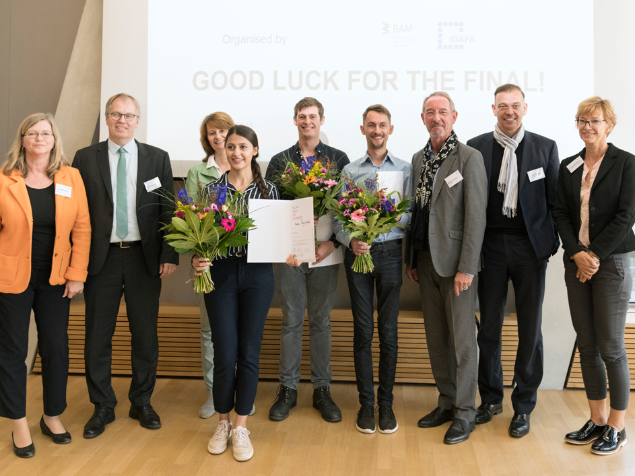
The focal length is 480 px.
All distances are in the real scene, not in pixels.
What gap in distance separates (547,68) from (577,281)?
1.85 metres

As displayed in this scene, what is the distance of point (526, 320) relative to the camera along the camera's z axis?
117 inches

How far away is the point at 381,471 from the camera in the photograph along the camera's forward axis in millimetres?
2483

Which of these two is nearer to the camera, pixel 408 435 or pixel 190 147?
pixel 408 435

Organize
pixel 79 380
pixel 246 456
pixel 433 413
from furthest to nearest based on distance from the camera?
pixel 79 380
pixel 433 413
pixel 246 456

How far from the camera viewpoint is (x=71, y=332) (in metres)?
3.91

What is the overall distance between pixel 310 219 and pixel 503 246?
1.21 meters

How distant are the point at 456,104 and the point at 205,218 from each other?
92.6 inches

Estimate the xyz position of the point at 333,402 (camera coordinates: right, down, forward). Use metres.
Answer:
(0.11, 1.09, 3.20)

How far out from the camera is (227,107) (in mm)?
3894

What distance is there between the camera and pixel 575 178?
108 inches

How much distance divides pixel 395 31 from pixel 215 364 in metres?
2.83

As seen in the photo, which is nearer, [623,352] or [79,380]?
[623,352]

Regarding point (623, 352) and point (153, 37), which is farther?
point (153, 37)

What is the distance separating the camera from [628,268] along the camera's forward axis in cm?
265

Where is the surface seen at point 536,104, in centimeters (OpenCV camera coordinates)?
(169, -103, 374)

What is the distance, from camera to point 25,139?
8.49 feet

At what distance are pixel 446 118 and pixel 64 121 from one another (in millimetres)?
3153

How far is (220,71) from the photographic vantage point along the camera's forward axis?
3.88 m

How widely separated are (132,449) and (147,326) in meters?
0.71

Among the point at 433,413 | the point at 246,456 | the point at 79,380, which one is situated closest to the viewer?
the point at 246,456

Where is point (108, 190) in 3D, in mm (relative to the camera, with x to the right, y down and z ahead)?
(-1250, -286, 2888)

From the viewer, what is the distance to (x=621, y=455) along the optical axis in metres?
2.68
